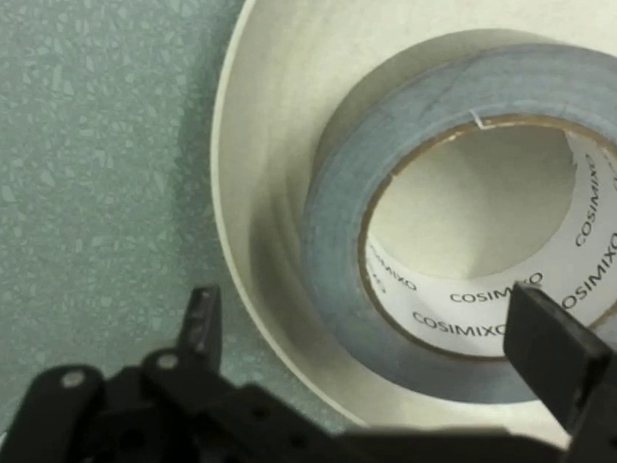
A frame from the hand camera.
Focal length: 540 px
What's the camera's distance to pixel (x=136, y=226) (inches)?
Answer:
About 9.3 inches from the camera.
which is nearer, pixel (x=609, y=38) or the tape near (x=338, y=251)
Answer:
It looks like the tape near (x=338, y=251) is nearer.
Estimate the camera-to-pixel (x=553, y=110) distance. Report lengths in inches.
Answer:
Close to 5.8 inches.
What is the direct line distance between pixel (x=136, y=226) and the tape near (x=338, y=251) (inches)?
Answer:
Roughly 4.4 inches in a straight line.
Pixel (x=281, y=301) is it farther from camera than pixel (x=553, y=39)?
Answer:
Yes.
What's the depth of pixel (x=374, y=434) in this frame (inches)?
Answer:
That's 3.9 inches.
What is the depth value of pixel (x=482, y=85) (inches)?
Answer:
Its depth is about 5.8 inches.
